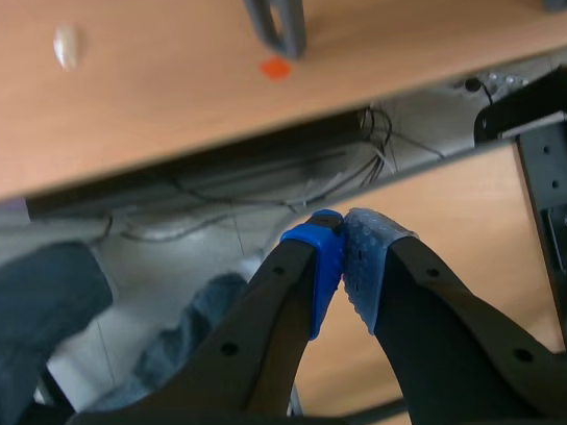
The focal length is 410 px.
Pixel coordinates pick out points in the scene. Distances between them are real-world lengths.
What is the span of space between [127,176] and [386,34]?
1.228 ft

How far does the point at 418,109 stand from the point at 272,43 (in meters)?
0.800

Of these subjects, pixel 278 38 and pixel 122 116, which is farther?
pixel 122 116

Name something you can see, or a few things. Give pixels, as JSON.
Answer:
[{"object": "table leg", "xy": [271, 2]}]

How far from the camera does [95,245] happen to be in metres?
1.179

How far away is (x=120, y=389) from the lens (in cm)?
70.6

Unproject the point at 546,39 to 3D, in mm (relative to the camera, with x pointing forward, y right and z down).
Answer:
(349, 234, -155)

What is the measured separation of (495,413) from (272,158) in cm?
49.8

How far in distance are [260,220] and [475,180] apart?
818 millimetres

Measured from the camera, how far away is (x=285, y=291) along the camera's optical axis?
0.085 m

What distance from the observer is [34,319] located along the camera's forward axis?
0.834 meters

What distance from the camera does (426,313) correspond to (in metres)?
0.084

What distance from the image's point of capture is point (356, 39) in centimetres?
36.8

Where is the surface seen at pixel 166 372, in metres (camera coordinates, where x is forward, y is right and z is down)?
(0.705, -0.199, 0.272)

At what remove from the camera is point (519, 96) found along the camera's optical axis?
391 millimetres

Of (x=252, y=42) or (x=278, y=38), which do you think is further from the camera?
(x=252, y=42)

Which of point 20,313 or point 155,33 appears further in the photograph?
point 20,313

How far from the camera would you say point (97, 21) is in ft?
1.287
